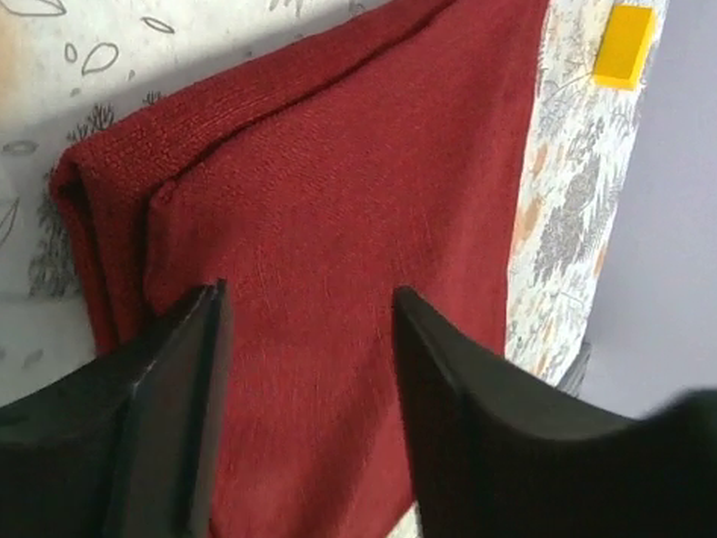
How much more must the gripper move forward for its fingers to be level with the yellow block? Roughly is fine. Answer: 28 centimetres forward.
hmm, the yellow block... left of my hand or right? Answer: My answer: right.
